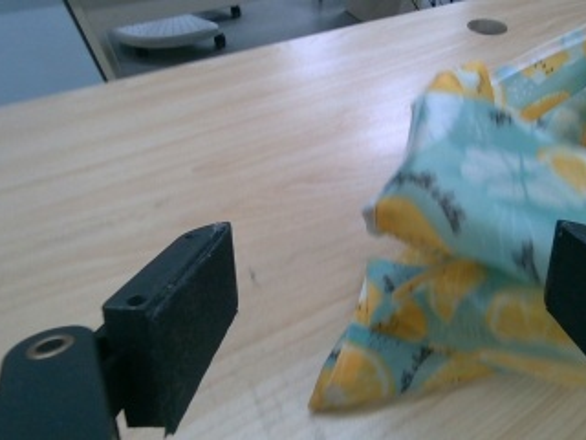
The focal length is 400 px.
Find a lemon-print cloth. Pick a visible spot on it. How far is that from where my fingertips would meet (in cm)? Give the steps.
Where the fingertips would meet: at (382, 246), depth ≈ 11.4 cm
Lemon-print cloth: at (541, 132), depth ≈ 15.4 cm
Forward = object depth − fingertip depth = 15.4 − 11.4 = 4.0 cm
Right of the fingertips ≈ 6.6 cm
Down from the fingertips ≈ -4.2 cm
Distance = √(forward² + right² + down²) = √(4.0² + 6.6² + (-4.2)²) = 8.8 cm
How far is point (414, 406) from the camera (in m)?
0.193
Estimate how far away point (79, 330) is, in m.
0.064
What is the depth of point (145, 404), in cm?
6.5
